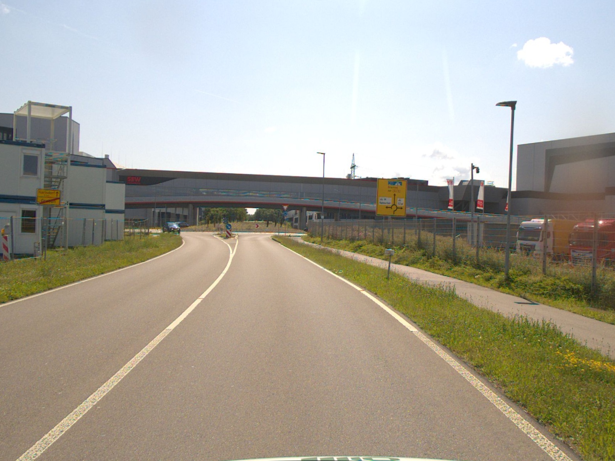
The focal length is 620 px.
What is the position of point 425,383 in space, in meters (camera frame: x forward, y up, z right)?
(6.09, -1.44, 1.16)

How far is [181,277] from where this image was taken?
60.7 feet

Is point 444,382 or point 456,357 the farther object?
point 456,357

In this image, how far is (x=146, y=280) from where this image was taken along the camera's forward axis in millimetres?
17506

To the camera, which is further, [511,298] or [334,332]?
[511,298]

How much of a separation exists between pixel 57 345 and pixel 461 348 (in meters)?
5.19

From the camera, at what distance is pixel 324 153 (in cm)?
5696

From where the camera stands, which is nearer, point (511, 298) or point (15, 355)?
point (15, 355)

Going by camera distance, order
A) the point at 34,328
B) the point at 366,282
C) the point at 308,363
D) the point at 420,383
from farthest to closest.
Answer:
the point at 366,282 → the point at 34,328 → the point at 308,363 → the point at 420,383

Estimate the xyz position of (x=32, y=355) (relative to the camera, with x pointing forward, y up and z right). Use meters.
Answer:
(7.45, -1.41, -3.28)

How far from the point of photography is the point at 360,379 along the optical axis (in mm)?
6191

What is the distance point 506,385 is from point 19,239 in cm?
3093

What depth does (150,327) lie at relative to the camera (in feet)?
30.9

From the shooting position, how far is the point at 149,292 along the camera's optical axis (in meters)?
14.5

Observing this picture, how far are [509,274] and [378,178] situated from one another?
22423mm

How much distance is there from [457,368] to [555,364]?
1.08 m

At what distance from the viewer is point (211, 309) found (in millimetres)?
11430

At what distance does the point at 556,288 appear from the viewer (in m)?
15.3

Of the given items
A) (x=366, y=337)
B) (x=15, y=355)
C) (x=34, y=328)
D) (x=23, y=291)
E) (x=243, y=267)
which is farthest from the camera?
(x=243, y=267)

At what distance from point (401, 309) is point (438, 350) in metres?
3.78

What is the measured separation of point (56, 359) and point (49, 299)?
6189mm

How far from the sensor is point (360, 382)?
619 centimetres

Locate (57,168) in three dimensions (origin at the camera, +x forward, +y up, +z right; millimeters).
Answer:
(42326, 4019, -16935)
